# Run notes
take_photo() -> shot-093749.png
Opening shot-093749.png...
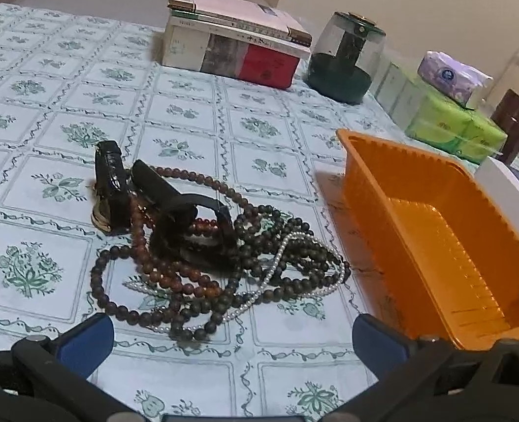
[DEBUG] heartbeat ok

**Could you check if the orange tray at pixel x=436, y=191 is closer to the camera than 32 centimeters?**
no

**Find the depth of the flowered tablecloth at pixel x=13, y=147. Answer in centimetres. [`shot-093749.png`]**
27.6 centimeters

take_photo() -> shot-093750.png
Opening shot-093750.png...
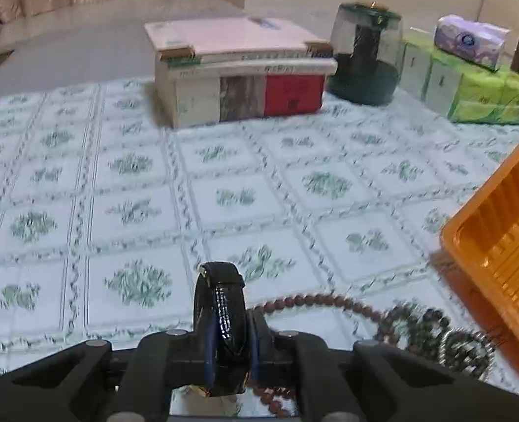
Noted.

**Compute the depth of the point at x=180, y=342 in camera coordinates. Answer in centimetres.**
9.6 centimeters

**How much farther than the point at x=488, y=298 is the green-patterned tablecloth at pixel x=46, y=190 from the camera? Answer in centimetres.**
8.9 centimeters

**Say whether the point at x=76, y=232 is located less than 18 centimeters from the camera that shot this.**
no

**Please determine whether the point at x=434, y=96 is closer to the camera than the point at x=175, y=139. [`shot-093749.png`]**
no

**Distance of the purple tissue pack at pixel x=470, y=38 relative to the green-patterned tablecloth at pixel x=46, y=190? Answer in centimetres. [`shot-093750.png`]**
70.6 centimeters

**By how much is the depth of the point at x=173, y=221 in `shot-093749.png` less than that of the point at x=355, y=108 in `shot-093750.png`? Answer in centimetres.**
27.5 centimeters

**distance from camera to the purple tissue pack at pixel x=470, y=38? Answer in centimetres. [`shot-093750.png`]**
53.7 centimeters

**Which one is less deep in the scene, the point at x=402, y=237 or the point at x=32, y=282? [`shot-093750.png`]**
the point at x=32, y=282

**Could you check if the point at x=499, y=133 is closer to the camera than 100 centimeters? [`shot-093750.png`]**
yes

